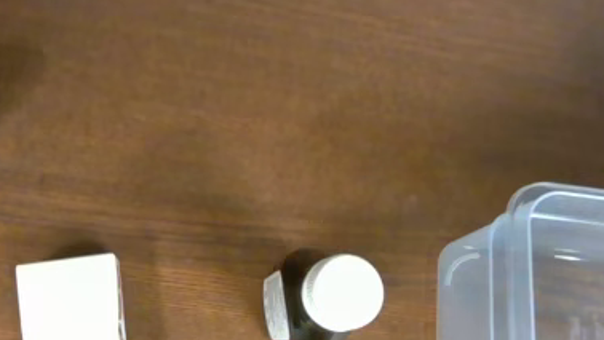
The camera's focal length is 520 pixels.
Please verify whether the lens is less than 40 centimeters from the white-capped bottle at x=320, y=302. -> yes
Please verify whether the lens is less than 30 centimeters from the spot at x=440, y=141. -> no
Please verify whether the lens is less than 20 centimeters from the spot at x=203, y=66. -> no
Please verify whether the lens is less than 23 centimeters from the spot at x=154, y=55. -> no
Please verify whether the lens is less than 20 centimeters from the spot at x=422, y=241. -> no
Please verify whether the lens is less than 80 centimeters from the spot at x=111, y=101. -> yes
